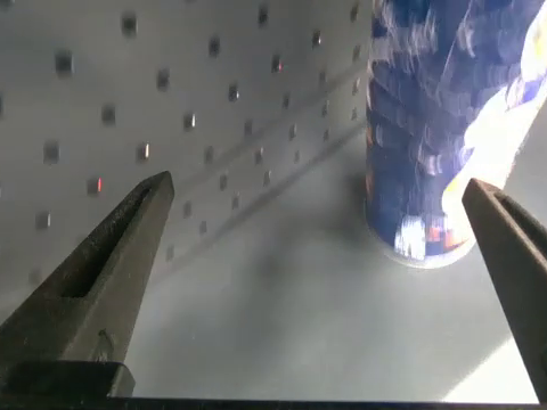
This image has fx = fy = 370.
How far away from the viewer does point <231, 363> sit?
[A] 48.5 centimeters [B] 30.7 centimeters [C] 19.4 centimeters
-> [C]
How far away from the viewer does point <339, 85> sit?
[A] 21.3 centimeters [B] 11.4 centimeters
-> [A]
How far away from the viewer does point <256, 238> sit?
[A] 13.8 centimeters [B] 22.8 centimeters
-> [B]
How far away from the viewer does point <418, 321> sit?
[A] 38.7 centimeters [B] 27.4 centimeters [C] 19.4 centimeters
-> [C]
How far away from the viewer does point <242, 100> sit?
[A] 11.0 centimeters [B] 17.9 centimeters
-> [B]
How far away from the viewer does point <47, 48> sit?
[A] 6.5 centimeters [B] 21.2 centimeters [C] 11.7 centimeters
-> [C]
